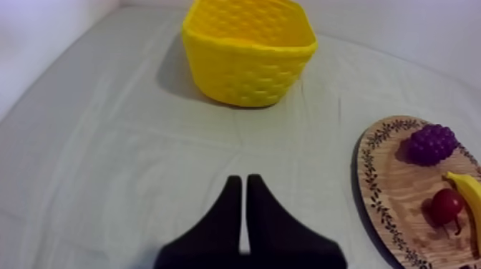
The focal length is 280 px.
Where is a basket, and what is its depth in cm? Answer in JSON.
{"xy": [247, 72], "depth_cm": 35.9}
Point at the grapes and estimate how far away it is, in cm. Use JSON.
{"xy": [431, 145], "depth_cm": 35.5}
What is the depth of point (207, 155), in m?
0.360
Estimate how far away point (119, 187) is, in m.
0.308
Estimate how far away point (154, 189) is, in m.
0.313
